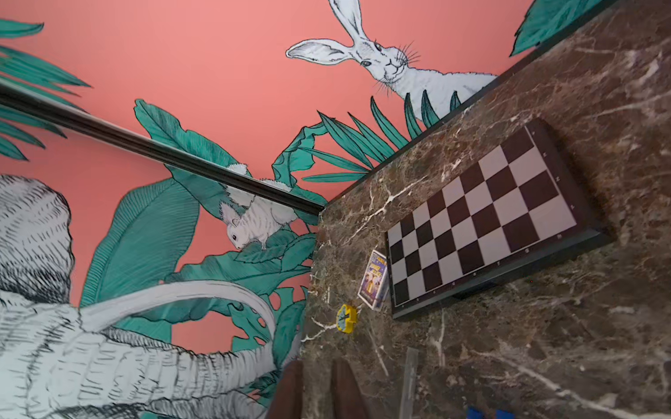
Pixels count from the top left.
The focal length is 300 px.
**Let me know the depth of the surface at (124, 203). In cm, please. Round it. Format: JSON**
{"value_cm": 72}

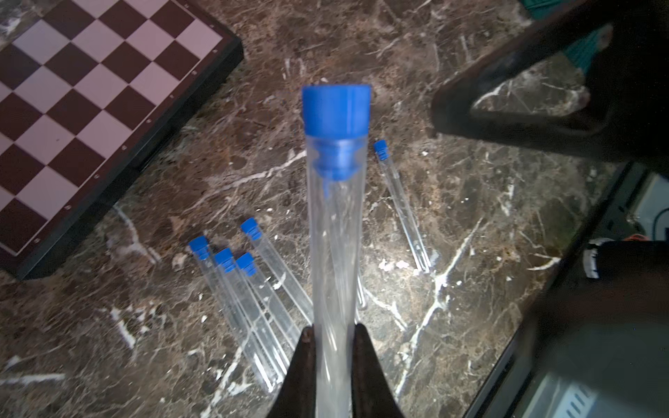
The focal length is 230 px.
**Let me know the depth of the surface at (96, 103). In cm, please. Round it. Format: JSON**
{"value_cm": 22}

